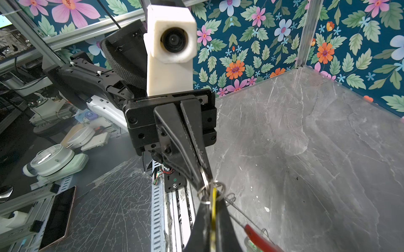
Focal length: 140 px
- the point at [55, 47]/the point at [348, 178] closer to camera: point at [348, 178]
- est. distance the phone located at [58, 215] to the brass-yellow key located at [214, 196] (centimetres): 68
- the phone located at [58, 215] depth (centimetres): 46
- larger camera distance the brass-yellow key located at [214, 196] or the point at [69, 210]: point at [69, 210]
- point-to-point distance the point at [331, 174]–the point at [55, 47] (centimetres): 91
